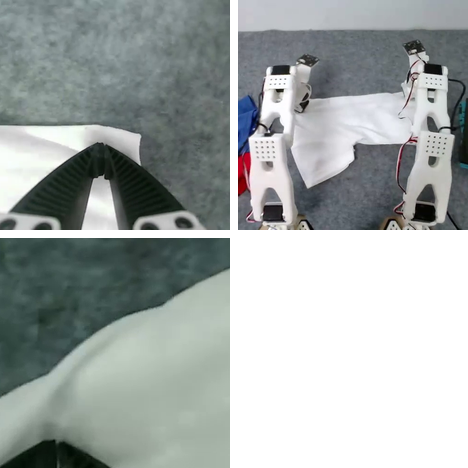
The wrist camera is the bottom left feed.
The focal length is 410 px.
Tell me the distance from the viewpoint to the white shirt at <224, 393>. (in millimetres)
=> 110 millimetres.
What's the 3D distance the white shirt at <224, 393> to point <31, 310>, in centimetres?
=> 5.4 centimetres.
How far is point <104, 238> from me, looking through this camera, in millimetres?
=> 97 millimetres.
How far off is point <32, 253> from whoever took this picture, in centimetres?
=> 9.6 centimetres.
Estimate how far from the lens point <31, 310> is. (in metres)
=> 0.100 metres.
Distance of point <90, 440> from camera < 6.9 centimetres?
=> No.
